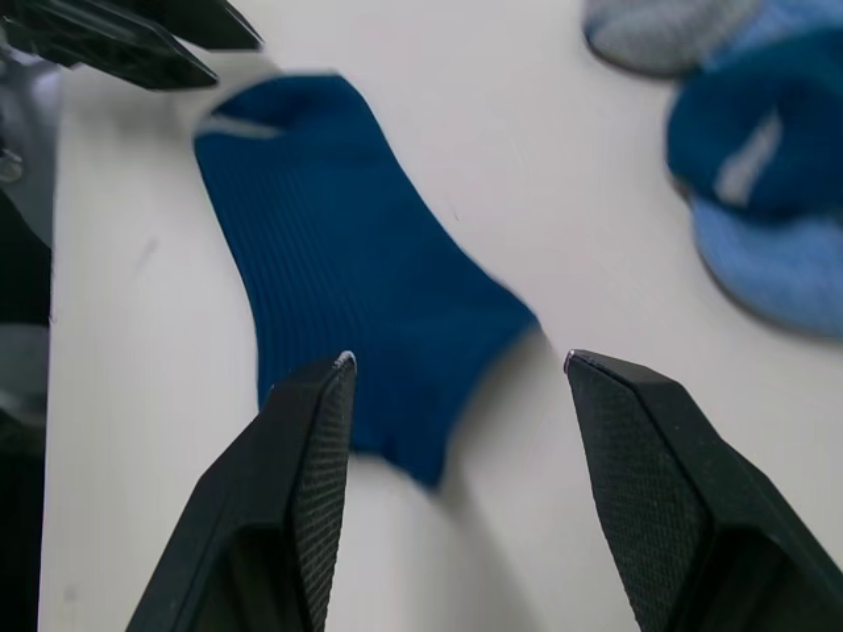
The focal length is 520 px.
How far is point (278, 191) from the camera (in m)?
0.22
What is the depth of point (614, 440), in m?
0.08
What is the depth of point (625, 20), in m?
0.23
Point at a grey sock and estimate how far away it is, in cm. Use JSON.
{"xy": [646, 36], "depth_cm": 22.3}
